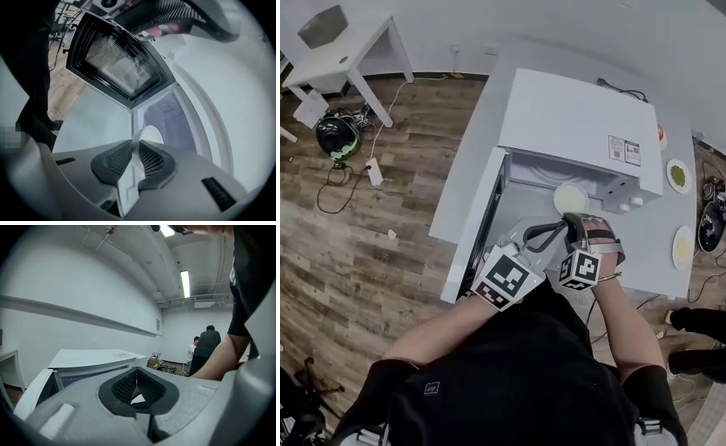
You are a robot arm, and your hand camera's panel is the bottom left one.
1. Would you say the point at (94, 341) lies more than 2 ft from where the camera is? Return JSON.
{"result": true}
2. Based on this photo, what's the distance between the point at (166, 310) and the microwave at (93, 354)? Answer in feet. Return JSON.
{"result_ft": 13.8}
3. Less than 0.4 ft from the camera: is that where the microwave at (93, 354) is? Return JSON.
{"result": false}
